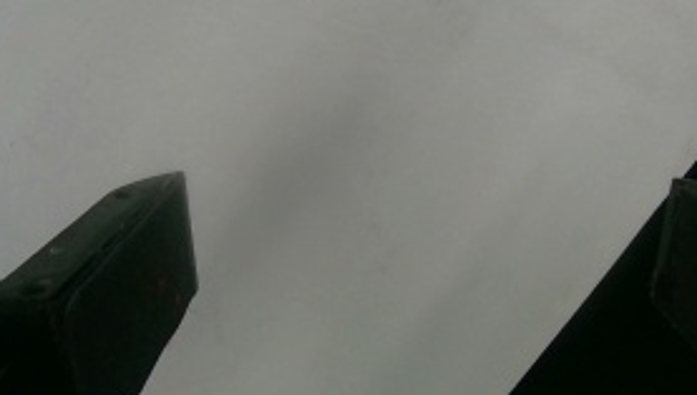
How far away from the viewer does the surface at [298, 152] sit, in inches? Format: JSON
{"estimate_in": 8.0}
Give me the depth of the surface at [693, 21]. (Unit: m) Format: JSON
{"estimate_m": 0.213}
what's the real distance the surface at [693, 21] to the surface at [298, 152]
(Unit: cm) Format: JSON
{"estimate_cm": 16.9}
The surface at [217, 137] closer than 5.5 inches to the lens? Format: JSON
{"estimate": false}
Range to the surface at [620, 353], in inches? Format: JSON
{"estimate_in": 15.0}
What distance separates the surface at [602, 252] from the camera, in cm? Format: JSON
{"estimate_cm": 24.2}
